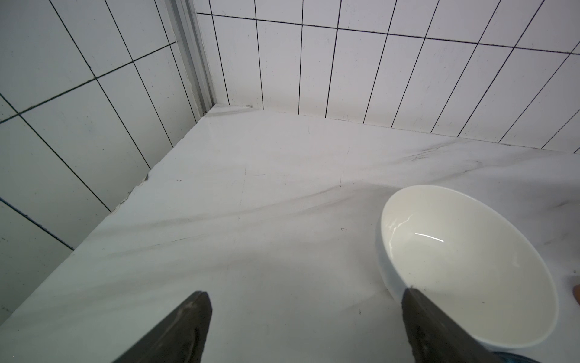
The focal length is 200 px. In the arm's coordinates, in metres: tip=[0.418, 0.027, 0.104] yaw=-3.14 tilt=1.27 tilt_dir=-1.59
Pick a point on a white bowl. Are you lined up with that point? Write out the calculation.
White bowl: at (452, 250)
Spot straight below the gripper: (290, 341)
Gap right in the picture ≈ 0.150 m
Gap up in the picture ≈ 0.064 m
Picture right, in the arm's axes = (cos(yaw), sin(yaw)) = (cos(-3.14), sin(-3.14)) = (-1.000, -0.002)
Picture up, in the arm's axes = (-sin(yaw), cos(yaw)) = (0.002, -1.000)
Move = gap right · picture right + gap up · picture up = 0.150 · (-1.000, -0.002) + 0.064 · (0.002, -1.000) = (-0.150, -0.064) m
New position = tip + move = (0.418, 0.027) + (-0.150, -0.064) = (0.268, -0.037) m
Length of the move = √((-0.150)² + (-0.064)²) = 0.163 m
Lined up (within 0.02 m)? 0.163 ≥ 0.02, so no
